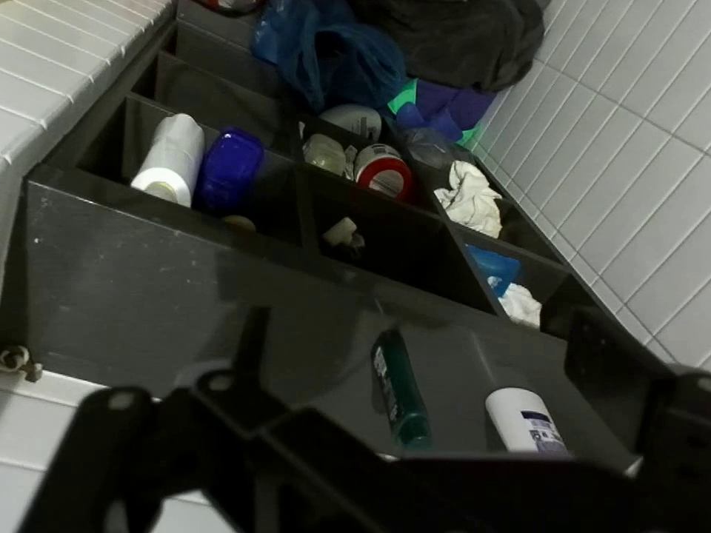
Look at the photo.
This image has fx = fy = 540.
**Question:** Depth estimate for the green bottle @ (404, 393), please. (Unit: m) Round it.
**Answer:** 0.50

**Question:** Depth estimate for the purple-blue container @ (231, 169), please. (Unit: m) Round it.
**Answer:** 0.72

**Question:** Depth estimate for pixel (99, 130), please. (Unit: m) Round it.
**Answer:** 0.56

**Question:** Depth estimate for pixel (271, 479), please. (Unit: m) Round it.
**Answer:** 0.09

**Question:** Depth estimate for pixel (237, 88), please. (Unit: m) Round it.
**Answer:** 0.94

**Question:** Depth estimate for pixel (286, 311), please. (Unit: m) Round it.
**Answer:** 0.53

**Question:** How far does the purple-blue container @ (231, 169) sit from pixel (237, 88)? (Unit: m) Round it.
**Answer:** 0.28

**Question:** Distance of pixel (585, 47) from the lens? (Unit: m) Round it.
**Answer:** 1.15

